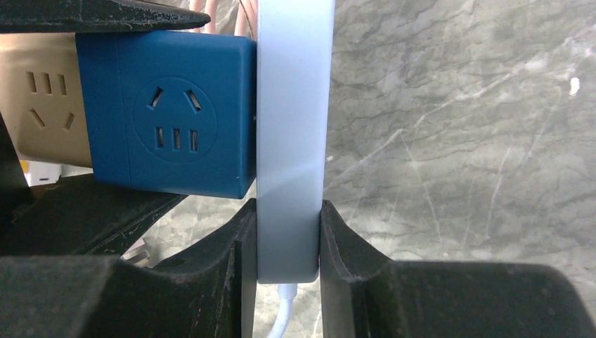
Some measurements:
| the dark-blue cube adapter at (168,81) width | 61 mm |
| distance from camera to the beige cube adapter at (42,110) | 120 mm |
